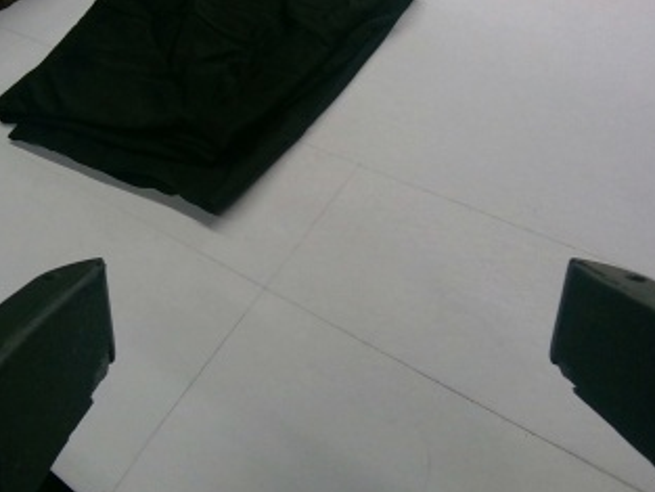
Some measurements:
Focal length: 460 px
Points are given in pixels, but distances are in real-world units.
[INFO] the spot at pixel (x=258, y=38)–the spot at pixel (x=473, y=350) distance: 24.2 centimeters.
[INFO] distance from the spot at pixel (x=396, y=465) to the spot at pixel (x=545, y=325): 8.9 centimeters.
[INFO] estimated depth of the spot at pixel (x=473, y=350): 19.7 centimeters.
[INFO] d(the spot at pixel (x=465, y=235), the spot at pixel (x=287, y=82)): 14.0 centimeters.
